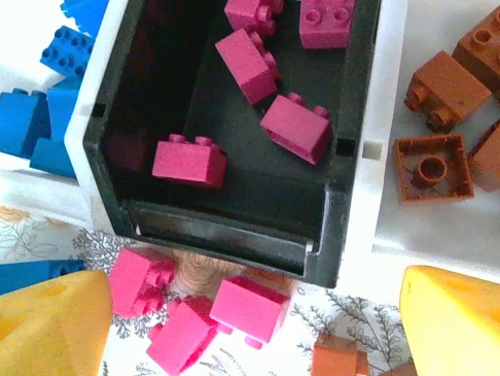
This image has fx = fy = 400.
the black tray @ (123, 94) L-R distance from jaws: 62 millimeters to the left
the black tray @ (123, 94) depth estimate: 195 millimeters
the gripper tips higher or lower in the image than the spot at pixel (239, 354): higher
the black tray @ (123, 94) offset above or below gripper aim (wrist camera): 8 millimeters up
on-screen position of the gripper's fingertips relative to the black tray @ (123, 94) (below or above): below
